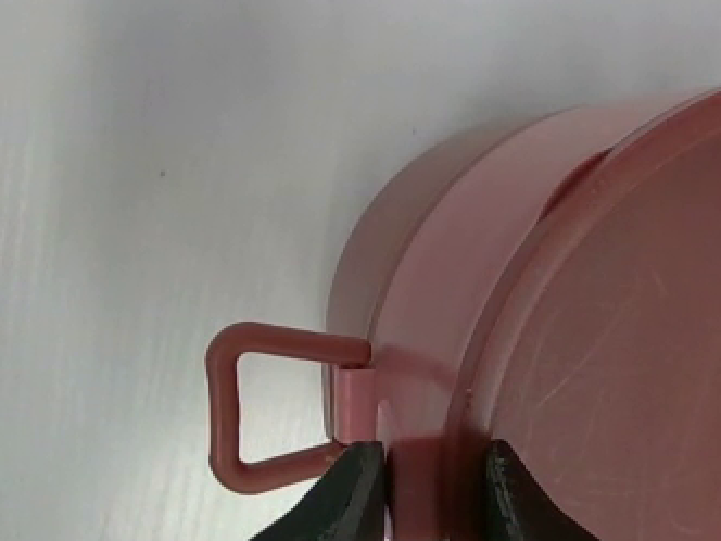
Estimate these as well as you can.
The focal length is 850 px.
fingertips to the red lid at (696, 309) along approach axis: 2.3 cm.
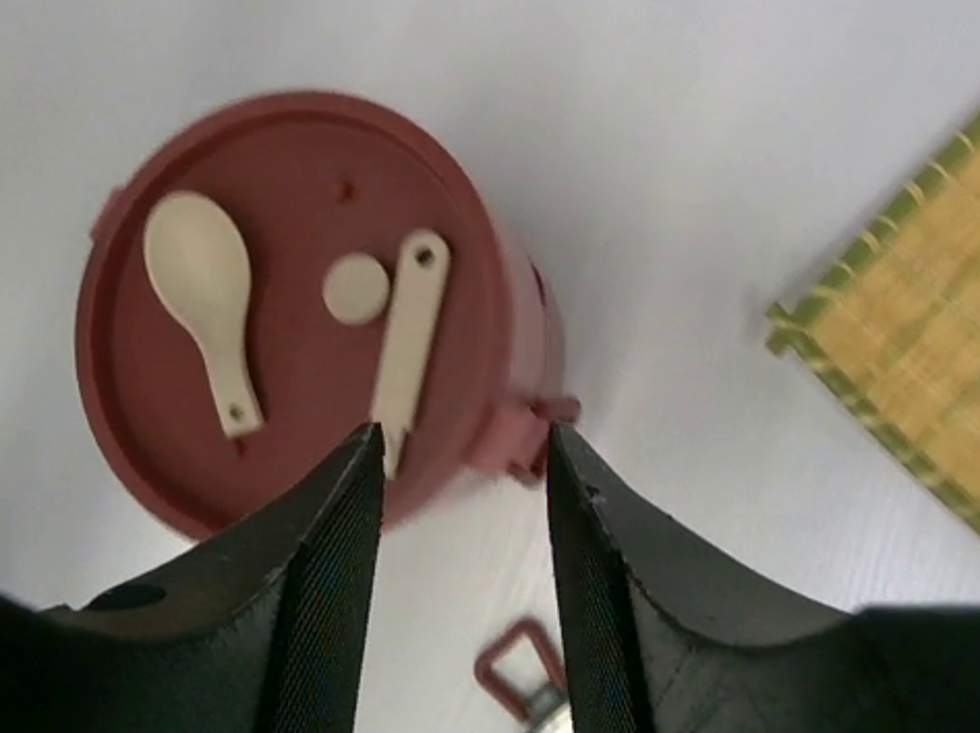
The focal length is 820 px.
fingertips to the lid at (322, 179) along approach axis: 12.1 cm.
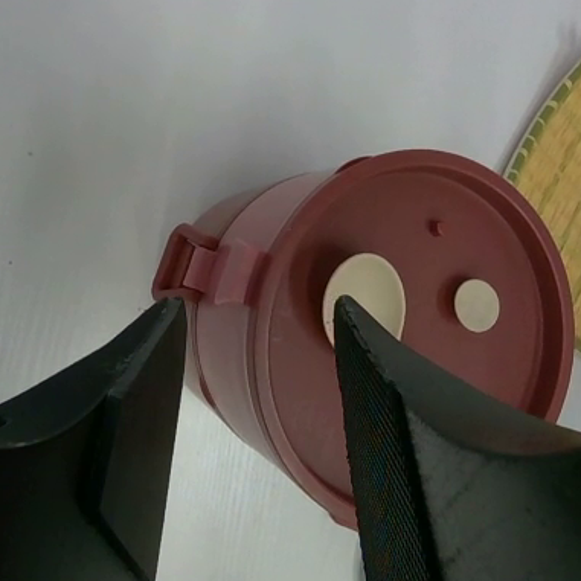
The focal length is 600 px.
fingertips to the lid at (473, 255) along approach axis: 6.9 cm.
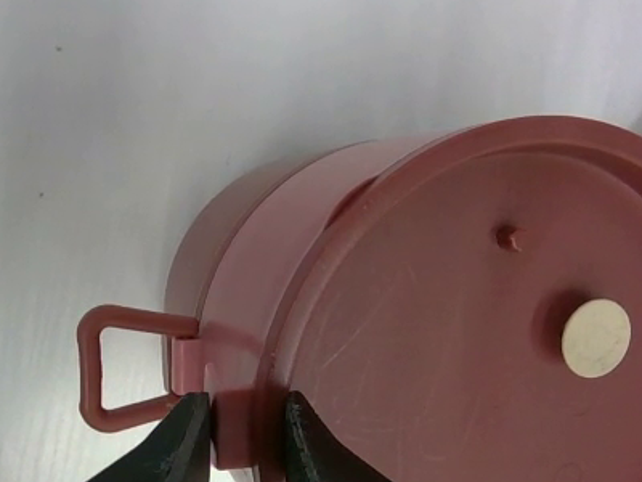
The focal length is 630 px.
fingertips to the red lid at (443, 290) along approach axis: 2.3 cm.
